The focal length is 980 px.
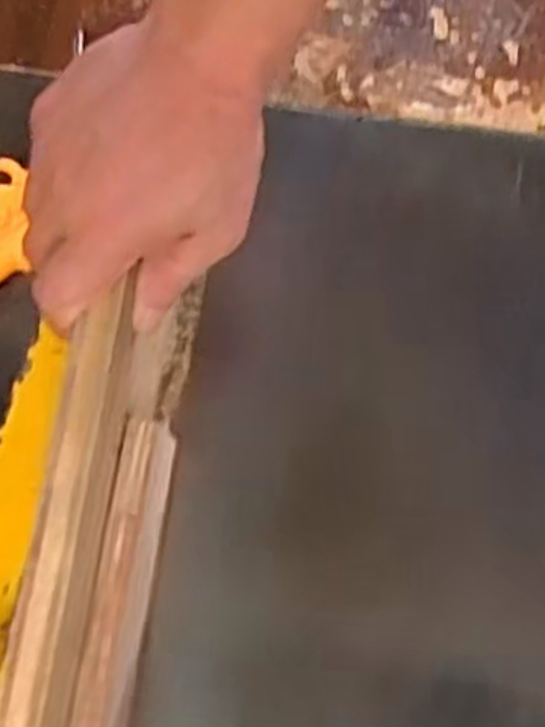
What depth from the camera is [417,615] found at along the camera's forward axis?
0.53 m

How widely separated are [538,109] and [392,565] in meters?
0.28

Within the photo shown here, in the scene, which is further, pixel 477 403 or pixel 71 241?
pixel 477 403

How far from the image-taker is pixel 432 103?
0.58 meters

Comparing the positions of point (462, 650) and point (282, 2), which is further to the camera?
point (462, 650)

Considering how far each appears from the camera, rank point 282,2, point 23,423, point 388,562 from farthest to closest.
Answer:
1. point 388,562
2. point 23,423
3. point 282,2

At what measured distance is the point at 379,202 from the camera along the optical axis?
57.9 cm

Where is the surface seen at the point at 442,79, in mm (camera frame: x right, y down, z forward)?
(104, -173, 582)

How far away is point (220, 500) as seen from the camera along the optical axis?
554mm

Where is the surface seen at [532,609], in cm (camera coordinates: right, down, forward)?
(13.6, 12.8, 53.1)

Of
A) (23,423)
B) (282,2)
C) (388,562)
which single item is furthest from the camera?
(388,562)

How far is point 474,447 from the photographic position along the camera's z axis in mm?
559

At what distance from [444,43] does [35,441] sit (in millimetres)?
342

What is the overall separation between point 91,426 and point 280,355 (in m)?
0.19

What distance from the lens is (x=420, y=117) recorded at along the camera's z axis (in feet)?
1.90

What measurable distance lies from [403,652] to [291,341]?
178 millimetres

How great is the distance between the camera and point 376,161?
0.58 metres

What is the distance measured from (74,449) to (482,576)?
0.824ft

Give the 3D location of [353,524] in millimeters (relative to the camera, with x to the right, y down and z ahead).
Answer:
(45, 88, 554)

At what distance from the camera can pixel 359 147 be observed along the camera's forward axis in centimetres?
57.9

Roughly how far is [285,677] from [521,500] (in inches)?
6.24

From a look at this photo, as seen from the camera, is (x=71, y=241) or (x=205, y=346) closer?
(x=71, y=241)

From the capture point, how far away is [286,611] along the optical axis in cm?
53.4
